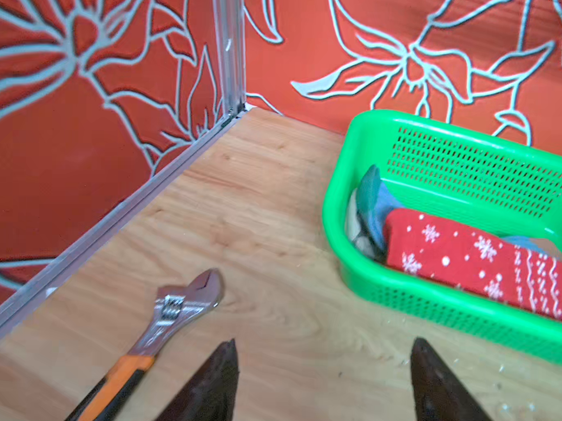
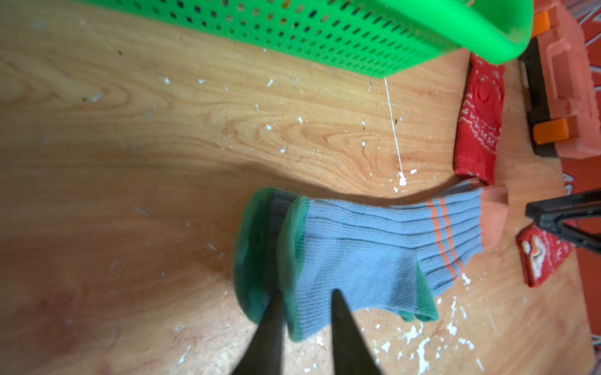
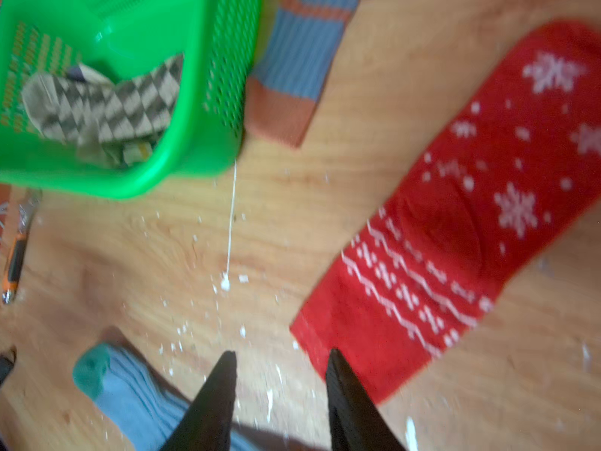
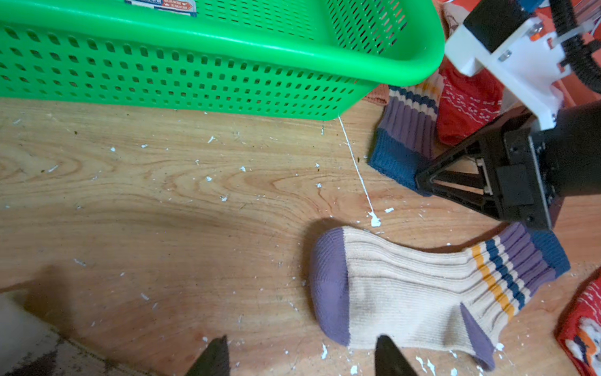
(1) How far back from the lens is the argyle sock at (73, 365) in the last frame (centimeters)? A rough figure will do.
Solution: 13 centimetres
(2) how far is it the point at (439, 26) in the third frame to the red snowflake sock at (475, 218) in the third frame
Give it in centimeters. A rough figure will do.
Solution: 13 centimetres
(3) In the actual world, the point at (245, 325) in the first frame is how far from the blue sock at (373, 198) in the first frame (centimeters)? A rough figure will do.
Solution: 17 centimetres
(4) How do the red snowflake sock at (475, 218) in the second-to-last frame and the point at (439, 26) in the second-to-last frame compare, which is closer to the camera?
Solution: the red snowflake sock at (475, 218) in the second-to-last frame
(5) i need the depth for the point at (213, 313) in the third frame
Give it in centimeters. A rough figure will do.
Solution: 24 centimetres
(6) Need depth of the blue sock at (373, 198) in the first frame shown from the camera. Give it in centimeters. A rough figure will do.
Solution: 28 centimetres
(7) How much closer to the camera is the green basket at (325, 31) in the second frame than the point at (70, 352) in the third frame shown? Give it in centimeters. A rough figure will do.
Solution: 21 centimetres
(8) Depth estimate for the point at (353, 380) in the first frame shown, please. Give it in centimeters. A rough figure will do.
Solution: 24 centimetres
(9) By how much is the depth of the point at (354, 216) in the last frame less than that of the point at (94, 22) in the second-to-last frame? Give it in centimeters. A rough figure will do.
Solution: 13 centimetres
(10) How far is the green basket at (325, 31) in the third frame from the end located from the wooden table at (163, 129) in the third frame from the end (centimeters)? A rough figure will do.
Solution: 11 centimetres
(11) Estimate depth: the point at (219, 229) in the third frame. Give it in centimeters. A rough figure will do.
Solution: 25 centimetres
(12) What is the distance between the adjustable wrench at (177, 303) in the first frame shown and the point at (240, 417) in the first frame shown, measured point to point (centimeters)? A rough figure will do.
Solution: 10 centimetres
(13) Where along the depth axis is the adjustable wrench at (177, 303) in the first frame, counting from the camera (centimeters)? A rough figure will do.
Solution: 27 centimetres
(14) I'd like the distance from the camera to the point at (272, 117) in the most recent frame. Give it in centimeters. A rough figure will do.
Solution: 23 centimetres
